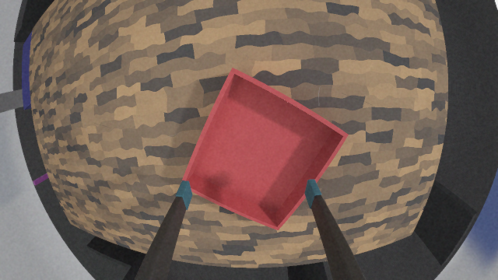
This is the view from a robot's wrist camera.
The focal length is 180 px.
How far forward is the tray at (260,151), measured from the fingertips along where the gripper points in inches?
2.1 inches.
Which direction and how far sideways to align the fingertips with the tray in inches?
0.5 inches to the right.
